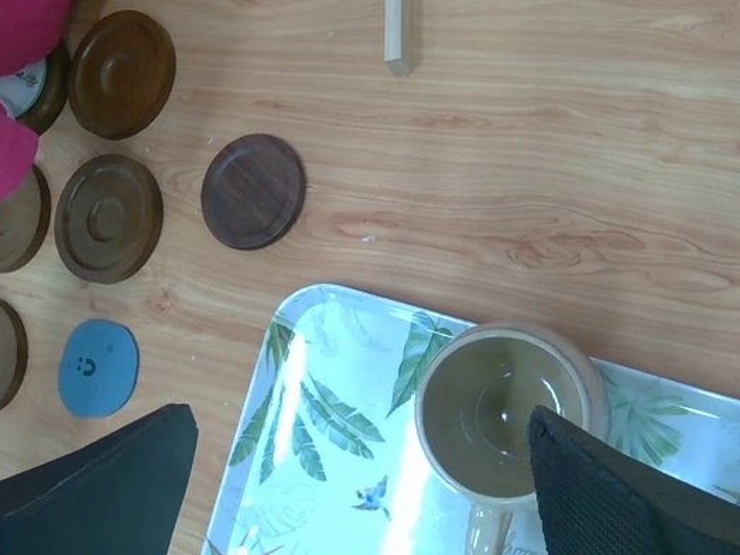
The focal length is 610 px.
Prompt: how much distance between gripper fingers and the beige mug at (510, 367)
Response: Around 18.9 cm

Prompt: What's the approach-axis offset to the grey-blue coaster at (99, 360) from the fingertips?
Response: Around 23.1 cm

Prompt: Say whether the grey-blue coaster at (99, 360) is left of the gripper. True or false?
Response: True

